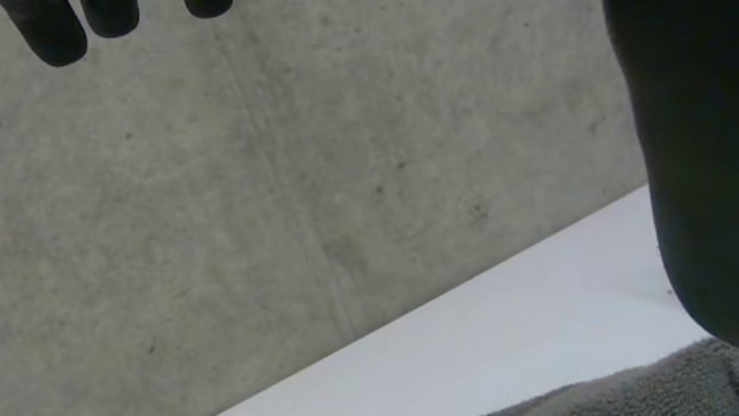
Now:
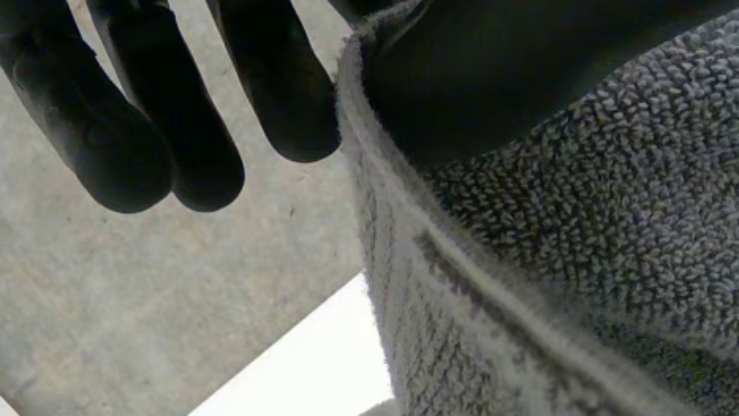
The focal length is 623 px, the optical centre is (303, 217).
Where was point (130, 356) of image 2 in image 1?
out of view
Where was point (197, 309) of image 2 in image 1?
out of view
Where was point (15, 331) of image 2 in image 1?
out of view
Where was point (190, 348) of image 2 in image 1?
out of view
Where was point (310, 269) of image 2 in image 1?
[155, 410]
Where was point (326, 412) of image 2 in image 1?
out of view
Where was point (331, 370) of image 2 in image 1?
out of view
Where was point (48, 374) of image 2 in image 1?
out of view
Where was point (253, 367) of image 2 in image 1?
out of view
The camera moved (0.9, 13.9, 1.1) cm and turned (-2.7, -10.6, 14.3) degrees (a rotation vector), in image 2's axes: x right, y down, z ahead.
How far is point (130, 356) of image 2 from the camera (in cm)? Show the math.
Same point in image 1: out of view, so can't triangulate
Depth by eye ≈ 67.1 cm
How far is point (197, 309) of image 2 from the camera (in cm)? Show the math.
Same point in image 1: out of view, so can't triangulate
Depth by eye ≈ 67.6 cm
